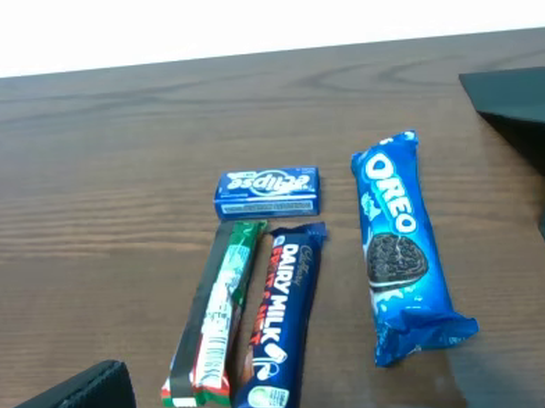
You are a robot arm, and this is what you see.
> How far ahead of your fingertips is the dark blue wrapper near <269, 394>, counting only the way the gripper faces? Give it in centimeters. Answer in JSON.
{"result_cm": 9.5}
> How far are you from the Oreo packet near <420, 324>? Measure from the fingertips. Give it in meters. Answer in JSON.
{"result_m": 0.142}
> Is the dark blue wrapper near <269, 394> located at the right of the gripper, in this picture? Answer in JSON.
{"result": false}
